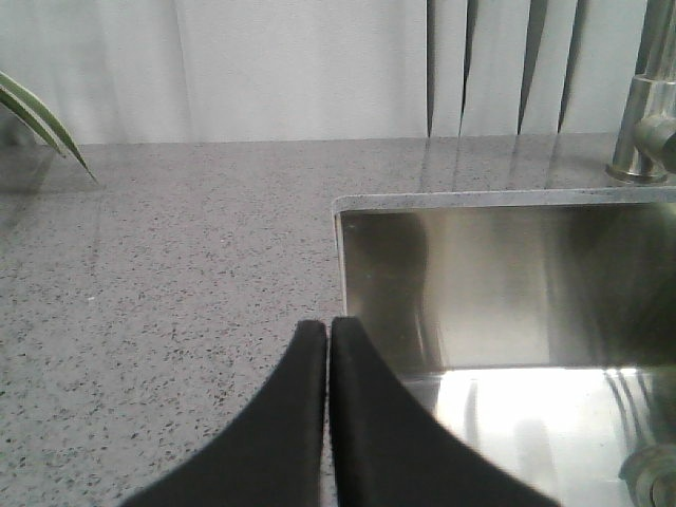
**Question:** What is the distance between the camera and the surface at (227, 368)?
(1) 0.263 metres
(2) 0.156 metres
**Answer:** (1) 0.263 metres

**Question:** Please compute the straight-line distance between the surface at (659, 78) and the surface at (641, 303).
(1) 0.455 metres
(2) 0.212 metres
**Answer:** (2) 0.212 metres

**Question:** For this photo, is the surface at (211, 381) or the surface at (47, 77) closer to the camera?
(1) the surface at (47, 77)
(2) the surface at (211, 381)
**Answer:** (2) the surface at (211, 381)

**Question:** What's the distance from my viewpoint to the surface at (171, 91)?
(1) 0.583 metres
(2) 0.080 metres
(3) 0.301 metres
(4) 0.155 metres
**Answer:** (1) 0.583 metres

**Question:** how about the surface at (397, 408), is it farther than 0.04 metres from the camera
(1) Yes
(2) No
**Answer:** (1) Yes

**Question:** How far is the surface at (659, 78) from where the picture was taken?
(1) 0.287 metres
(2) 0.184 metres
(3) 0.694 metres
(4) 0.446 metres
**Answer:** (4) 0.446 metres

**Question:** How far off is the surface at (397, 408) from the surface at (227, 368)?
(1) 0.023 metres
(2) 0.096 metres
(3) 0.047 metres
(4) 0.196 metres
**Answer:** (4) 0.196 metres

